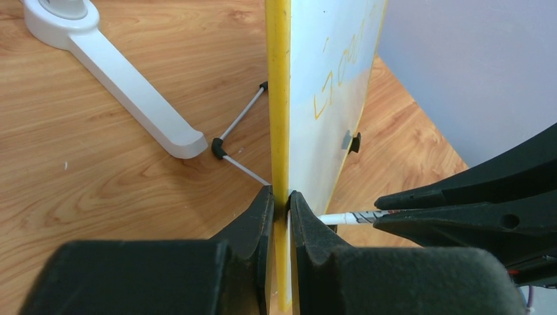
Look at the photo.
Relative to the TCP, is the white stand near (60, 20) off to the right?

no

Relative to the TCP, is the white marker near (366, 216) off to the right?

yes

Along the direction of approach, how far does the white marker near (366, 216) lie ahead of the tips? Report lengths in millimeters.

23mm

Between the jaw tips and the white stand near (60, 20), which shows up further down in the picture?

the jaw tips

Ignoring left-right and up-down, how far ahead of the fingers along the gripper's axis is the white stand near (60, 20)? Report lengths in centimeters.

17.7cm

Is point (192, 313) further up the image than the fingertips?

no

